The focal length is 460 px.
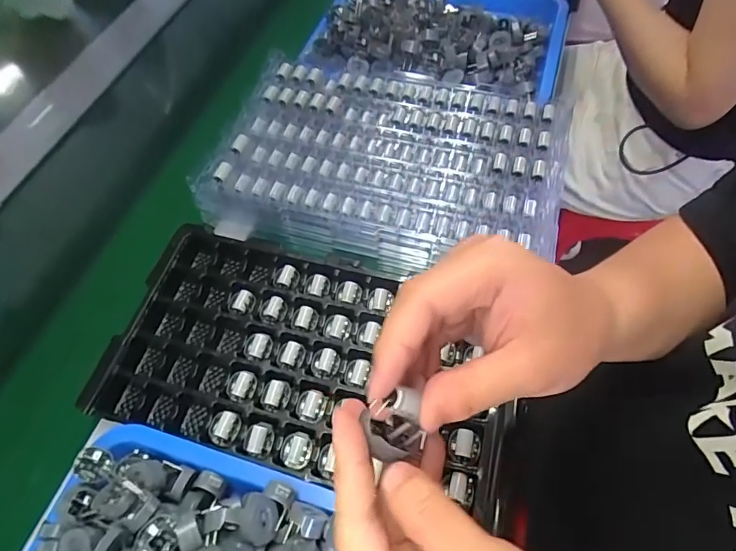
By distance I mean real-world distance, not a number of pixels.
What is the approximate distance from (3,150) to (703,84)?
77.43 inches

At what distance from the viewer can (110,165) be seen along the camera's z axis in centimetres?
188.4

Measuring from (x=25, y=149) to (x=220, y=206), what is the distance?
1.623 m

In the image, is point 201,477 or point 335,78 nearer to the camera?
point 201,477

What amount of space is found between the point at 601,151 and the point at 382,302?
1.758 feet

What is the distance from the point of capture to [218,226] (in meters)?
0.508

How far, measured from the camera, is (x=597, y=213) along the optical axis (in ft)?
2.618

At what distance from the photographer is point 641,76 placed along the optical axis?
0.982 metres

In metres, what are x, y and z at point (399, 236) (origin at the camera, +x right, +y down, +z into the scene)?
(0.030, -0.038, 0.440)

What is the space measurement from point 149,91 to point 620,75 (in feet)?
5.166

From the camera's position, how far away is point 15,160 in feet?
5.302

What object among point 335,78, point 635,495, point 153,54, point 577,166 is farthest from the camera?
point 153,54

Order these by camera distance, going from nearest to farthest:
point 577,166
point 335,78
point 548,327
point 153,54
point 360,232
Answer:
1. point 548,327
2. point 360,232
3. point 335,78
4. point 577,166
5. point 153,54

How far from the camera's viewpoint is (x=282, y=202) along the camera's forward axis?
18.64 inches

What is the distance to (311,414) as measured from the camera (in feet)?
1.264

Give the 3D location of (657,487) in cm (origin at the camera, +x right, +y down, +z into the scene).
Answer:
(17.2, 12.6, 27.2)

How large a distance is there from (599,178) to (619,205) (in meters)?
0.059

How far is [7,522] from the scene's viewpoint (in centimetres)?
113.8

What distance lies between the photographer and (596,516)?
27.8 centimetres

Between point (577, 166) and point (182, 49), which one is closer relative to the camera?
point (577, 166)

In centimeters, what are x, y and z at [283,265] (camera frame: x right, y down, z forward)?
(-8.6, -1.0, 46.3)

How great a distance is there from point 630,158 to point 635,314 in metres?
0.567

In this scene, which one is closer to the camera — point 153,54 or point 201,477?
point 201,477
